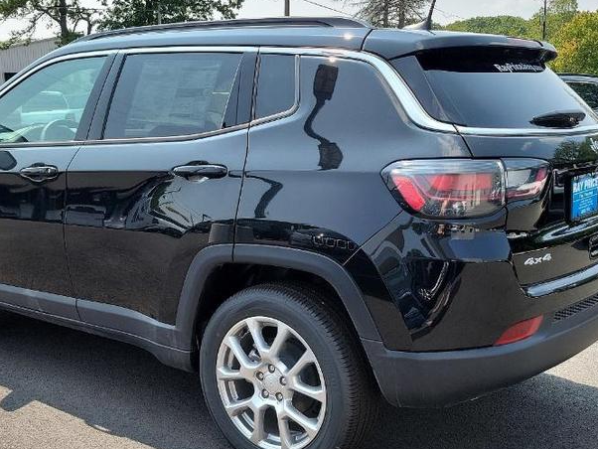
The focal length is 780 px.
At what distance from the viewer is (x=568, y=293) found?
3074mm

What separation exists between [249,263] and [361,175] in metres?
0.62

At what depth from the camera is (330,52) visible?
3147 millimetres

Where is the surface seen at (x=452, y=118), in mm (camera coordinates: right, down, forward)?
(558, -384, 2894)

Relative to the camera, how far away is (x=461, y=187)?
2.74 meters

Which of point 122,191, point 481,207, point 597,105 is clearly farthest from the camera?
point 597,105

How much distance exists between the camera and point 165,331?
3490 millimetres

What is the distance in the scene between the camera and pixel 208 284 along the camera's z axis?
3.31 meters

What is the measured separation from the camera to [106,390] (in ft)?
13.4

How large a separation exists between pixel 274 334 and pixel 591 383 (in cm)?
202

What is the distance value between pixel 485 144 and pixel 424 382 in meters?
0.88

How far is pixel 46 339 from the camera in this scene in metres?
4.95

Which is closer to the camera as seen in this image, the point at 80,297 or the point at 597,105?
the point at 80,297

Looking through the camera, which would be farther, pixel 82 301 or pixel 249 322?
pixel 82 301

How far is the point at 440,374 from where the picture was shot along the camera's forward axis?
9.22 feet

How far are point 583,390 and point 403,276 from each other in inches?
75.4

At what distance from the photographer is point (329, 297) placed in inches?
121

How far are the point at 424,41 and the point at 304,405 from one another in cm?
153

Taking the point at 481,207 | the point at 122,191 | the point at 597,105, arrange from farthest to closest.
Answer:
the point at 597,105 → the point at 122,191 → the point at 481,207

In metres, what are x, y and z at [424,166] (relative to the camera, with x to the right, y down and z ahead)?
(0.44, -0.20, 2.77)

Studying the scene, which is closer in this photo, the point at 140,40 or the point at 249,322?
the point at 249,322

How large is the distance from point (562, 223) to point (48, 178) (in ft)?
7.99

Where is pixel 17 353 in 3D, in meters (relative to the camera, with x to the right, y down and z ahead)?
(-1.74, 0.79, 4.68)
